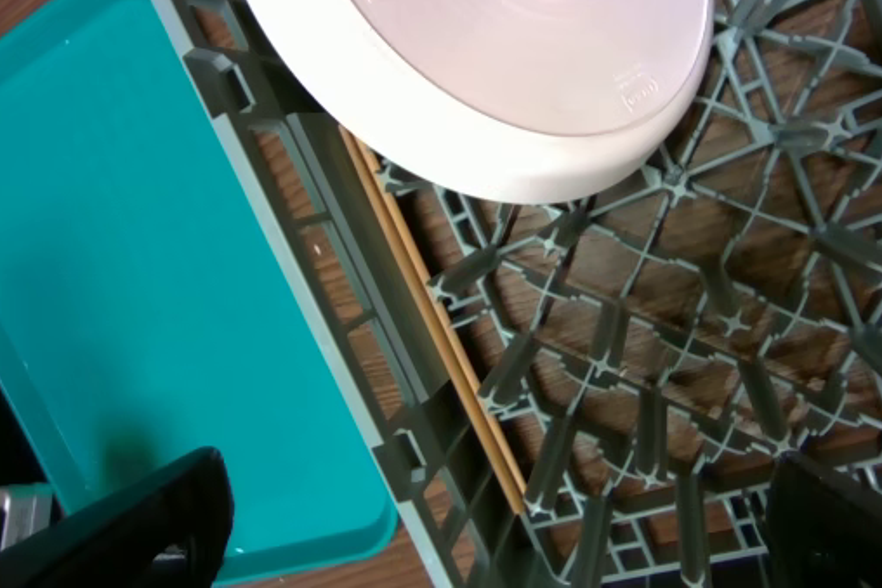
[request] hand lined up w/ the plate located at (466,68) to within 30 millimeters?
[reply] Nope
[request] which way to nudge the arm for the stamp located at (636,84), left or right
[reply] right
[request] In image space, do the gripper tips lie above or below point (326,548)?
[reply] Above
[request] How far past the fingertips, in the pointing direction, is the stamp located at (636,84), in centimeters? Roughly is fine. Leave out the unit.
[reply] 13
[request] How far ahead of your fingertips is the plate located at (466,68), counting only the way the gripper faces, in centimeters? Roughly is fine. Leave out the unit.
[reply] 10
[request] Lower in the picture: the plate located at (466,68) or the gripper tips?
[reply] The gripper tips
